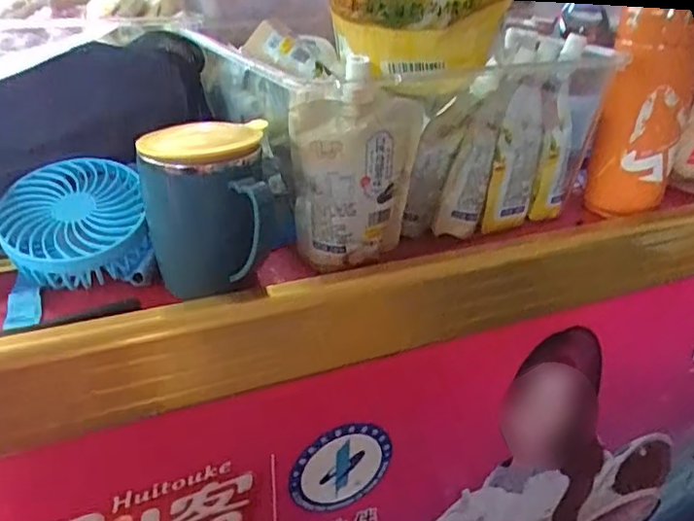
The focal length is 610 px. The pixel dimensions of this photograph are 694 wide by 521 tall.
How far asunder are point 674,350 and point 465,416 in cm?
25.9

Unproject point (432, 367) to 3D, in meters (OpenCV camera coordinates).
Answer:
(0.066, 0.084, 0.477)

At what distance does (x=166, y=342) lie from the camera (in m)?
0.36

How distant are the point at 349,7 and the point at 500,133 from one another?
0.15 m

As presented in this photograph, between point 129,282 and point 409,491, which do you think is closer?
point 129,282

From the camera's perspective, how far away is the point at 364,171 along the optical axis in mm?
423

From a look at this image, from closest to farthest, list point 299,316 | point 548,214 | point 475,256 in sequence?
1. point 299,316
2. point 475,256
3. point 548,214

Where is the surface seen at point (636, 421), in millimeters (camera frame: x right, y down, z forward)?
(315, 175, 668)

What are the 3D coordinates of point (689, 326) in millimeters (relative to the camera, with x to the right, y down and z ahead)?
(348, 67, 623)

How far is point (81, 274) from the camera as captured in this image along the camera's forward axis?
40.2cm

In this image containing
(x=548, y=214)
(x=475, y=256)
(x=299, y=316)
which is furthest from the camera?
(x=548, y=214)

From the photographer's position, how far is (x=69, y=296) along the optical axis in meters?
0.42

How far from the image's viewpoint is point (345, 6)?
1.551 ft

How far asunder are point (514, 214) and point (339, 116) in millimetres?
189

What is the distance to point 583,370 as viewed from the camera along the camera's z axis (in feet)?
1.88

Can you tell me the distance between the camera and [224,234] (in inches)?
16.91

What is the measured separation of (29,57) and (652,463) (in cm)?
77.3

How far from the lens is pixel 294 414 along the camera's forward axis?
0.44 meters

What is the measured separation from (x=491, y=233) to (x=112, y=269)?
0.973 feet

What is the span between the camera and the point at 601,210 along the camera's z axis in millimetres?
555

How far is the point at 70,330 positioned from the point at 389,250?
237 millimetres

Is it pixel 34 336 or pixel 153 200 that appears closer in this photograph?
pixel 34 336

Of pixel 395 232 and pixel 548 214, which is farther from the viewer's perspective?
pixel 548 214
